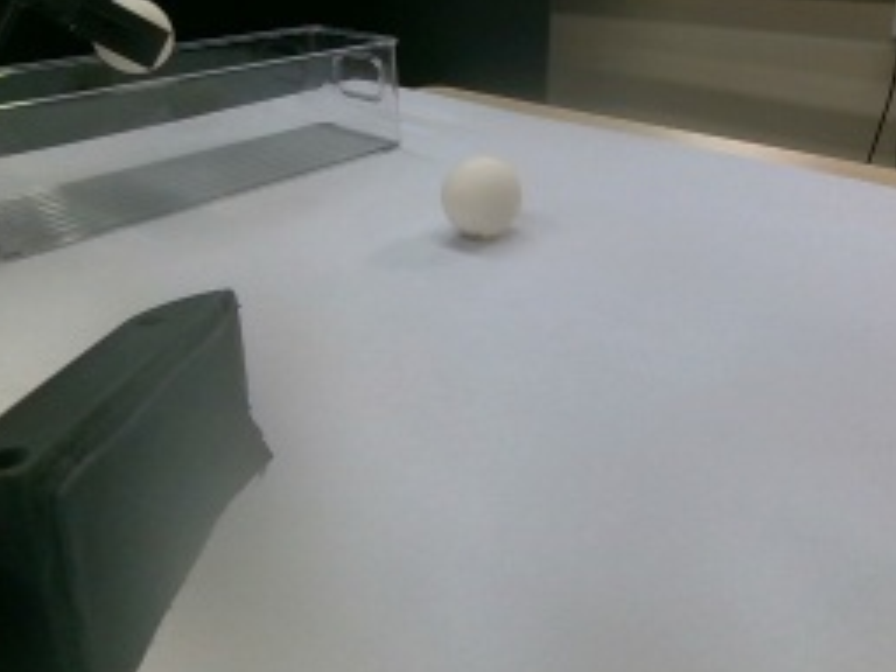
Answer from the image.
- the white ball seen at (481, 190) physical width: 1.5 in
